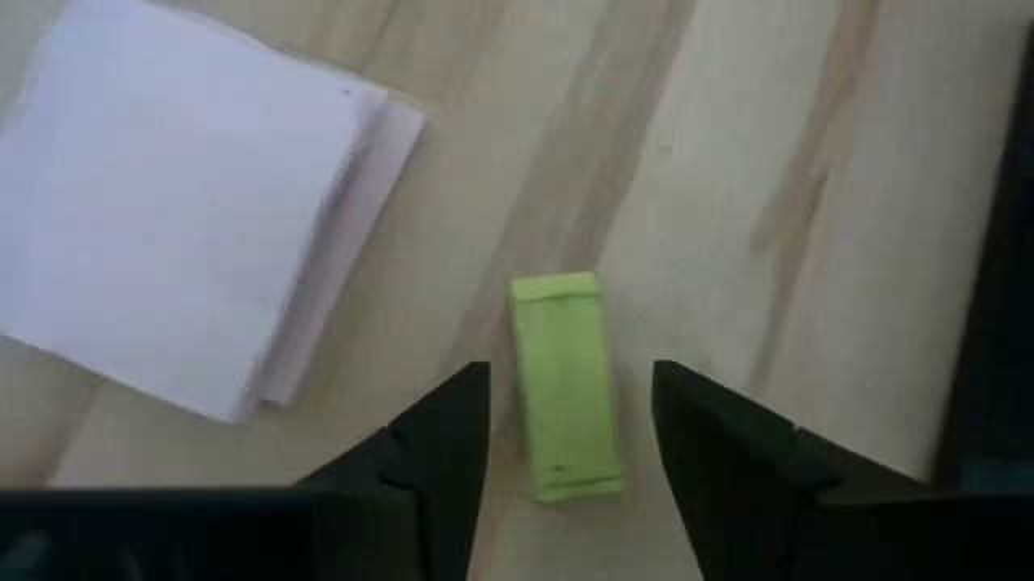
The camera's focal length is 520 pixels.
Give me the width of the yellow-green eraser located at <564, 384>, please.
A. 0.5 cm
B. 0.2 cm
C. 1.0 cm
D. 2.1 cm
D
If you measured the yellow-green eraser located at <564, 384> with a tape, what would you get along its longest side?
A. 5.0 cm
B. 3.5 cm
A
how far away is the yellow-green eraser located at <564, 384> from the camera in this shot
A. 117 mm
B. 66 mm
A
